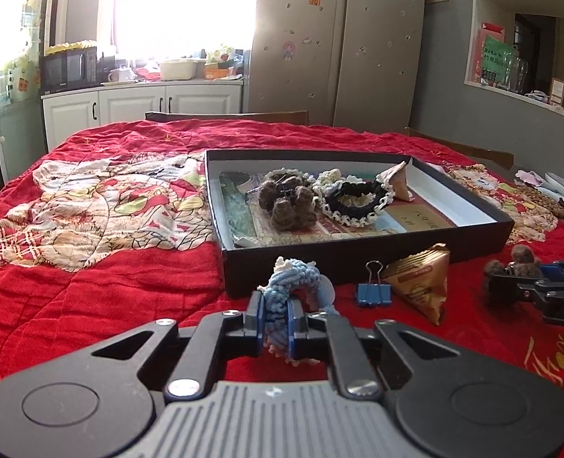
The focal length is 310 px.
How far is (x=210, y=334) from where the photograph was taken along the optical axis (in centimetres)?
8.7

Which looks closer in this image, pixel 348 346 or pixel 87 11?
pixel 348 346

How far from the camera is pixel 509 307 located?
0.690 feet

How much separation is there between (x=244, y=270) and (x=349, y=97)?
58.48 inches

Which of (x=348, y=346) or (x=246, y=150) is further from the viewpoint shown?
(x=246, y=150)

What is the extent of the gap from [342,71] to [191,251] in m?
1.441

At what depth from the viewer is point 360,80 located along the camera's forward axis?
140.9 cm

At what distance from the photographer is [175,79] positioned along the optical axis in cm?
165.2

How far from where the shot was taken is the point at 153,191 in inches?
12.82

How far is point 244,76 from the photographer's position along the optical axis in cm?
157.3

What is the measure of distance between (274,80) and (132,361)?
1.492 metres

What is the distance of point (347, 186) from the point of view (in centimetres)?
32.6

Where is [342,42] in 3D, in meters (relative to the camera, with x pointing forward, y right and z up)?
(1.298, 0.307, 0.924)

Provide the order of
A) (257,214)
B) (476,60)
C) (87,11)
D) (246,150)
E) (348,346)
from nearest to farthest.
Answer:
(348,346) < (257,214) < (246,150) < (476,60) < (87,11)

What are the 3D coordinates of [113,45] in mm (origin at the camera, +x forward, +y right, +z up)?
(1706, -1240, 1356)

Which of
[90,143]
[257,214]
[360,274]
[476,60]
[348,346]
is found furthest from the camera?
[476,60]

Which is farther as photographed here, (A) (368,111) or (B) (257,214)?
(A) (368,111)

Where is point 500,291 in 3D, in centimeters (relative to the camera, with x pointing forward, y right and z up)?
(19.8, 17.6, -5.0)

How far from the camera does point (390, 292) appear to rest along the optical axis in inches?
8.47

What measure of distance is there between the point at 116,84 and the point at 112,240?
5.764 ft

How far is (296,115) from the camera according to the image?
2.675ft

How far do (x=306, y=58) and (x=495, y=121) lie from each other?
3.057ft

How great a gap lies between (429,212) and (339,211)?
13.2 cm
